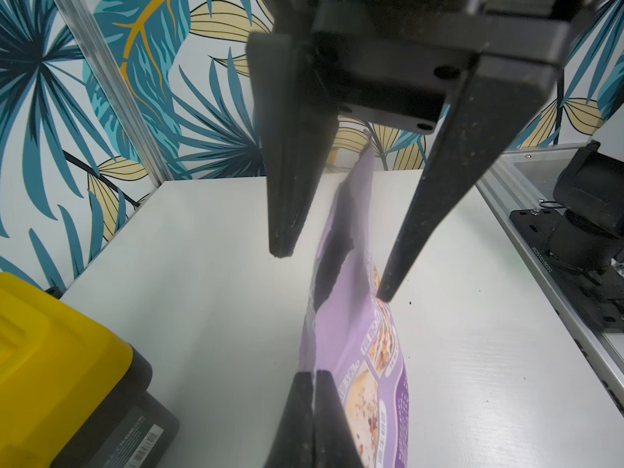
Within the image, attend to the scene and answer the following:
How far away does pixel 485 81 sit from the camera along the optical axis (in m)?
0.07

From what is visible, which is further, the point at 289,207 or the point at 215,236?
the point at 215,236

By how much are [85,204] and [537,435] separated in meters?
0.72

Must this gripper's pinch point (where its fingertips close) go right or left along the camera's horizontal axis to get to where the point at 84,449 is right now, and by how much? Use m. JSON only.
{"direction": "left", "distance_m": 0.149}

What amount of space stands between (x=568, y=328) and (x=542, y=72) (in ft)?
1.25

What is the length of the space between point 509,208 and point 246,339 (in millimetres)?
476

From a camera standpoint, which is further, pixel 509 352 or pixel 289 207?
pixel 509 352

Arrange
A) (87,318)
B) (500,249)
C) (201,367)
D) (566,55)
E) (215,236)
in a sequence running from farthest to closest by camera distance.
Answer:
(215,236) → (500,249) → (201,367) → (87,318) → (566,55)

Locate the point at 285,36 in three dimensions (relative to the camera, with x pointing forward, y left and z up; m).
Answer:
(0.085, 0.009, 0.061)

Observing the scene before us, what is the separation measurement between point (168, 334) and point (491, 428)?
1.240ft

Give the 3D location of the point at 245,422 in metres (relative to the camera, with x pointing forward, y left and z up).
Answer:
(0.269, 0.068, -0.181)

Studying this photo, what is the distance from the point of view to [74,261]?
474mm

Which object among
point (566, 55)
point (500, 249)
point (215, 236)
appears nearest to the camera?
point (566, 55)

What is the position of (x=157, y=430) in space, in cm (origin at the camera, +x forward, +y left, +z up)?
(23.7, 14.0, -16.7)

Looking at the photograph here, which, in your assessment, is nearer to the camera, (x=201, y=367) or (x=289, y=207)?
(x=289, y=207)

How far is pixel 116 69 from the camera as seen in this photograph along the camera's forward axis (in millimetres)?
541

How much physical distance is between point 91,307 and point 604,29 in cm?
95.3

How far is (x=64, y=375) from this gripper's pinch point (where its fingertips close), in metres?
0.16

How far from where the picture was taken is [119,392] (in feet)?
0.60

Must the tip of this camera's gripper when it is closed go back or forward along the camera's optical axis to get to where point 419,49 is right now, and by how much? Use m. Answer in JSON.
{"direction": "back", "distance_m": 0.020}

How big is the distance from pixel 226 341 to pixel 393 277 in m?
0.30

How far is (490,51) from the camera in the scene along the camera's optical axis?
68 millimetres

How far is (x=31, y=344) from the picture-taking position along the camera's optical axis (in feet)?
0.49

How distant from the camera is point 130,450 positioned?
21.4 centimetres

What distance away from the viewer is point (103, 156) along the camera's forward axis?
1.779 feet

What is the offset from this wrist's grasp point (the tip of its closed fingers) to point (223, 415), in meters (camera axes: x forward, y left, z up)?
(0.180, 0.093, -0.128)

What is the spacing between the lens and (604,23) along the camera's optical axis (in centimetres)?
44.8
